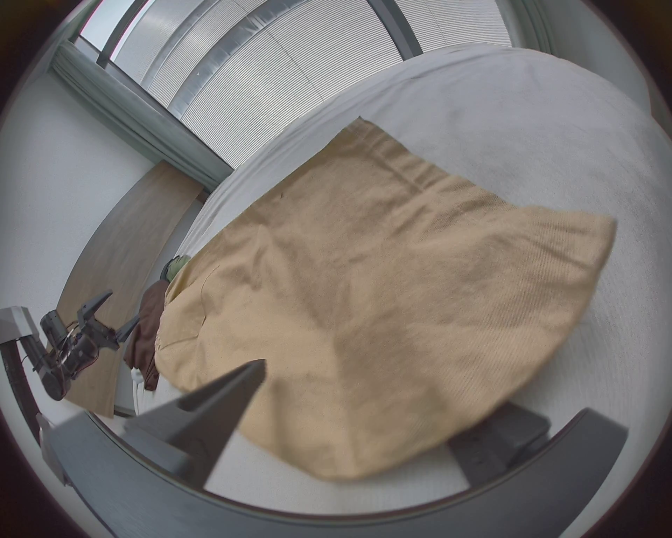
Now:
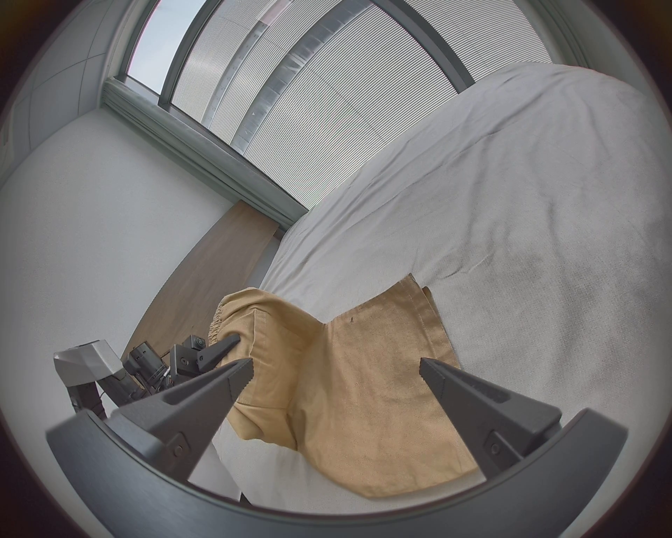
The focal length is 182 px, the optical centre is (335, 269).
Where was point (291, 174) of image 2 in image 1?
[218, 131]
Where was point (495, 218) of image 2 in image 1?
[387, 129]
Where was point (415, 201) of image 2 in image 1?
[319, 135]
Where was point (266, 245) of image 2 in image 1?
[187, 208]
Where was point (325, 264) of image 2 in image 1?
[228, 212]
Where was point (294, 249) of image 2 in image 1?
[211, 207]
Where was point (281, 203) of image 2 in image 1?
[205, 162]
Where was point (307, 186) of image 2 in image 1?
[234, 144]
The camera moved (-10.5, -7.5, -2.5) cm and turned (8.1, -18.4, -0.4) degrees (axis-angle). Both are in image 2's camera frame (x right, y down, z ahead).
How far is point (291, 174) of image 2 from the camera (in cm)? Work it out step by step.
Match in image 1: (218, 131)
Lens distortion: too large to triangulate
Depth by eye ≈ 124.1 cm
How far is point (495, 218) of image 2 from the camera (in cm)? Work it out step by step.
Match in image 1: (387, 129)
Lens distortion: too large to triangulate
Depth by eye ≈ 20.5 cm
